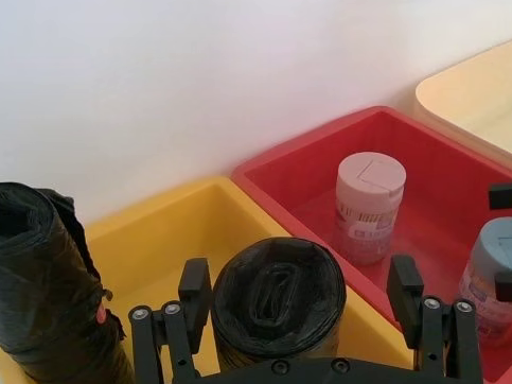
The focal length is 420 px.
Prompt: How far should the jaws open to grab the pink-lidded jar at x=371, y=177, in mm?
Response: About 45 millimeters.

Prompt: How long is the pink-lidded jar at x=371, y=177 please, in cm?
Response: That's around 8.9 centimeters.

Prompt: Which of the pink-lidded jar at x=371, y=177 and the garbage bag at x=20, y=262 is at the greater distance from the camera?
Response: The more distant is the pink-lidded jar.

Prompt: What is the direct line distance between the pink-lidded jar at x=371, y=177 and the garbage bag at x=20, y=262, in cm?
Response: Approximately 22.2 centimeters.

